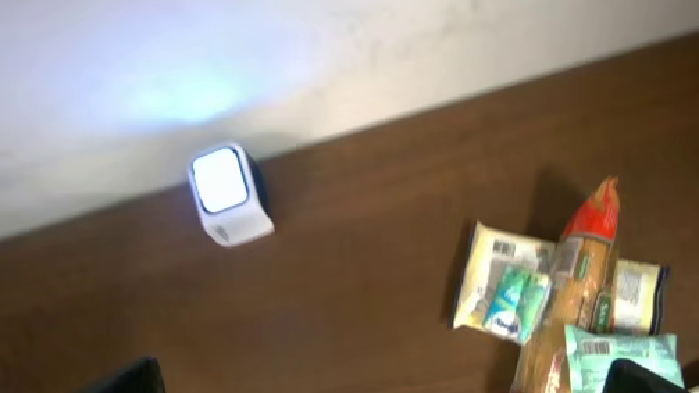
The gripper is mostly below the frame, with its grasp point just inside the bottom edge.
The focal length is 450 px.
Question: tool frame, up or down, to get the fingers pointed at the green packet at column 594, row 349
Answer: It's down.

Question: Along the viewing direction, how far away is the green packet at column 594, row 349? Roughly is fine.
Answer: That's 429 millimetres.

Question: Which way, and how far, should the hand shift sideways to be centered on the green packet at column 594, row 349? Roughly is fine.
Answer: Close to 202 millimetres right.

